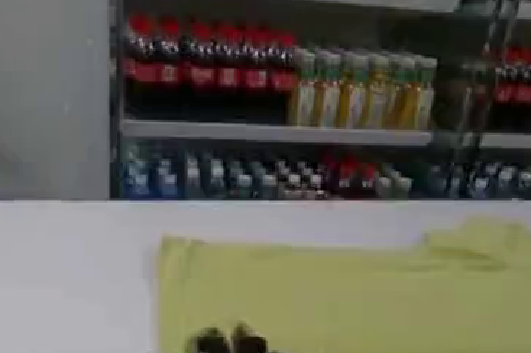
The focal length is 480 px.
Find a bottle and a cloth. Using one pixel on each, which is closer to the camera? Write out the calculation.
Bottle: at (378, 88), depth ≈ 131.8 cm
Cloth: at (491, 316), depth ≈ 37.7 cm
Comparison: 37.7 < 131.8
Closer to the camera: cloth
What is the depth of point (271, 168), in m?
1.470
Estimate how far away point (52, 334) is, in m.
0.319
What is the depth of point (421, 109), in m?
1.367
